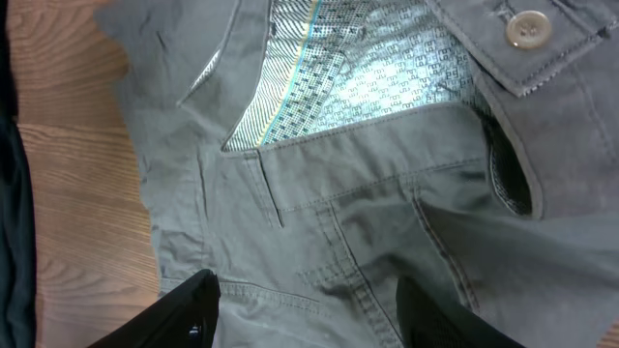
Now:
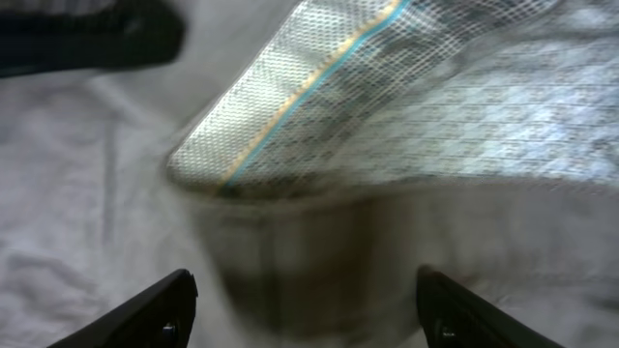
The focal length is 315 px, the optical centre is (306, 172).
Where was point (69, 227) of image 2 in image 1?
[186, 211]
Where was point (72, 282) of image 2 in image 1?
[192, 243]
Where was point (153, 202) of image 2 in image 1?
[227, 186]
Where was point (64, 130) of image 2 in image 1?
[176, 156]
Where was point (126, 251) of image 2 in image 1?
[218, 219]
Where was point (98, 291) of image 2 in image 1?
[207, 246]
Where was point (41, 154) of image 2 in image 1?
[167, 172]
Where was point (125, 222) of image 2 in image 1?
[215, 201]
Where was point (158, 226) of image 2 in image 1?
[232, 199]
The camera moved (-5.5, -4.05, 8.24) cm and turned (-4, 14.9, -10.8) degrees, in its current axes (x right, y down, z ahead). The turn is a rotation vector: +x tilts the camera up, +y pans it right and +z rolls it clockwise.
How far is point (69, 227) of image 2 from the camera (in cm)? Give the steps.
In image 1: (186, 211)
Lens distortion: small
Without the rotation = (186, 211) rotated by (4, -14.9, 10.8) degrees = (76, 158)
Shift in y = 158 - 227 = -69 px
Pixels from centre = 158 - 172 = -14 px
Depth = (focal length · move down - pixels from centre · move ahead) / shift = (315 · (-4.05) - (-14) · 8.24) / (-69) = (-1275.75 - (-115.36)) / (-69) = -1160.39 / (-69) = 16.8 cm
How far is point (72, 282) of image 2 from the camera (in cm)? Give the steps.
In image 1: (192, 243)
Lens distortion: small
Without the rotation = (192, 243) rotated by (4, -14.9, 10.8) degrees = (78, 195)
Shift in y = 195 - 282 = -87 px
Pixels from centre = 195 - 172 = 23 px
Depth = (focal length · move down - pixels from centre · move ahead) / shift = (315 · (-4.05) - 23 · 8.24) / (-87) = (-1275.75 - 189.52) / (-87) = -1465.27 / (-87) = 16.8 cm
